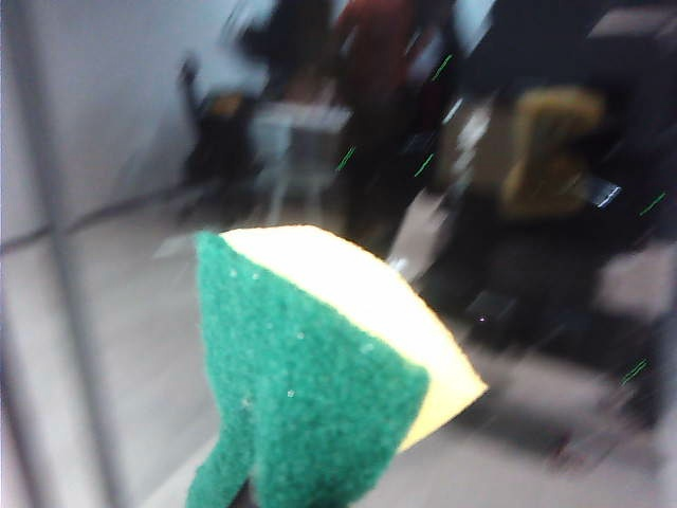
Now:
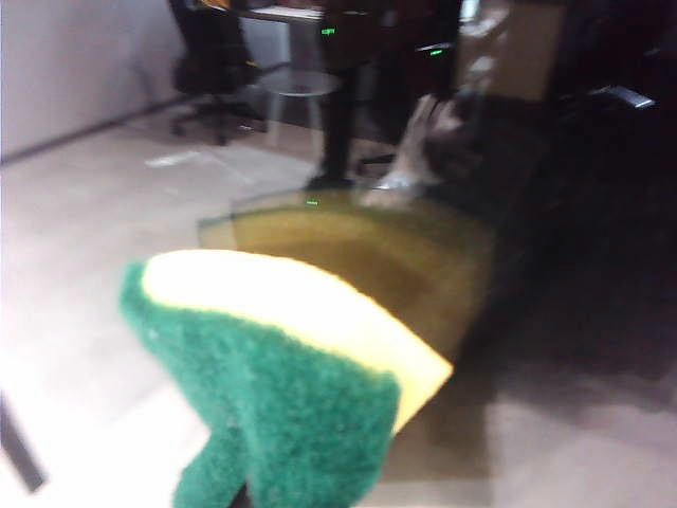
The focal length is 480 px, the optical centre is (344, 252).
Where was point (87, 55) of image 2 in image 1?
[108, 145]
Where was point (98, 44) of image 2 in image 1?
[119, 136]
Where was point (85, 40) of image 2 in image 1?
[107, 132]
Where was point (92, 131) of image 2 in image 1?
[106, 212]
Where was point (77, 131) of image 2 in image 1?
[93, 212]
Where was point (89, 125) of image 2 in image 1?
[104, 206]
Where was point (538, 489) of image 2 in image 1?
out of view
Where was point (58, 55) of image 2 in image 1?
[82, 145]
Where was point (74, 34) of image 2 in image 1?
[98, 127]
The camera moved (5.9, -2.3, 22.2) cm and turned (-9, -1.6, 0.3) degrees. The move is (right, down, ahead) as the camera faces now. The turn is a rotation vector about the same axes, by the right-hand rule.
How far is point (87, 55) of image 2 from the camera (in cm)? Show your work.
Match in image 1: (108, 145)
Lens distortion: small
Without the rotation = (108, 145) rotated by (9, 1.6, -0.3) degrees = (113, 66)
Disparity in x = 113 - 87 = 26 px
Pixels from centre = 113 - 344 = -231 px
Depth = (focal length · move right - pixels from centre · move ahead) / disparity = (480 · 5.9 - (-231) · 22.2) / 26 = (2832 - (-5128.2)) / 26 = 7960.2 / 26 = 306.2 cm
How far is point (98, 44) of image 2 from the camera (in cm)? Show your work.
Match in image 1: (119, 136)
Lens distortion: small
Without the rotation = (119, 136) rotated by (9, 1.6, -0.3) degrees = (123, 56)
Disparity in x = 123 - 98 = 25 px
Pixels from centre = 123 - 344 = -221 px
Depth = (focal length · move right - pixels from centre · move ahead) / disparity = (480 · 5.9 - (-221) · 22.2) / 25 = (2832 - (-4906.2)) / 25 = 7738.2 / 25 = 309.5 cm
